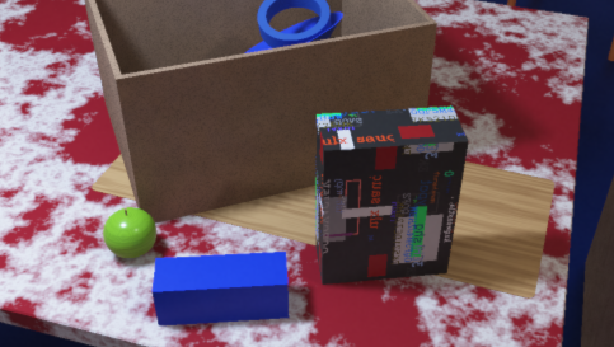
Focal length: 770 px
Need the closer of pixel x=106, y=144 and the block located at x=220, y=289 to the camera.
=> The block located at x=220, y=289.
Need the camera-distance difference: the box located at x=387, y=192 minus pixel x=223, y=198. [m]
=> -0.183 meters.
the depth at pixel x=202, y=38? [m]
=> Its depth is about 1.201 meters.
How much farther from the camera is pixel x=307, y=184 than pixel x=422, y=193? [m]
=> 0.214 meters, approximately.
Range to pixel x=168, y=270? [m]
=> 0.861 meters or so.
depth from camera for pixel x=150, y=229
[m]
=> Somewhere near 0.935 meters.
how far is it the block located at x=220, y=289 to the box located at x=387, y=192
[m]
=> Approximately 0.210 meters.
